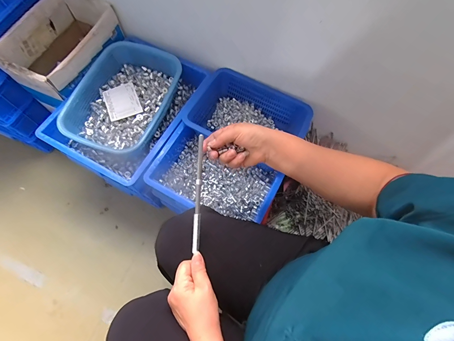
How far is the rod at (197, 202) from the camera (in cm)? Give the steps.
Edge pixels: (200, 134), (195, 253)
Real span ≈ 20.1 cm
Apparent span = sqrt((200 - 195)^2 + (253 - 134)^2) = 119 px
Focal length ≈ 250 px
Depth = focal length * real span / apparent span = 250 * 20.1 / 119 = 42.2 cm
